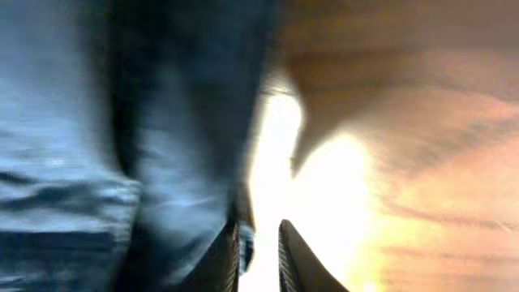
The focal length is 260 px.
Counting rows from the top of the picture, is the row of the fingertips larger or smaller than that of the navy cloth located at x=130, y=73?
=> larger
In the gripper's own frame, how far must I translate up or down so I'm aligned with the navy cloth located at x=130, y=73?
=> 0.058 metres up
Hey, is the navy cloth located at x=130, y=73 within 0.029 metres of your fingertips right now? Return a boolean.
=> false
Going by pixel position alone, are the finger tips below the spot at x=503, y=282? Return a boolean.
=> false
